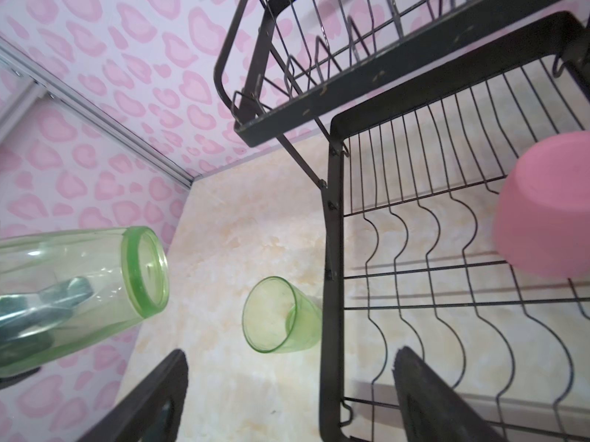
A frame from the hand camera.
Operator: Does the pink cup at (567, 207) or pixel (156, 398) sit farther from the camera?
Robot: The pink cup at (567, 207)
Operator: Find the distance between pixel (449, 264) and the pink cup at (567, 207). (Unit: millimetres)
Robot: Approx. 130 millimetres
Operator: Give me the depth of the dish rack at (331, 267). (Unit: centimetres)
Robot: Approx. 30.0 centimetres
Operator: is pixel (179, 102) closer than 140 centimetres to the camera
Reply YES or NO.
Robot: YES
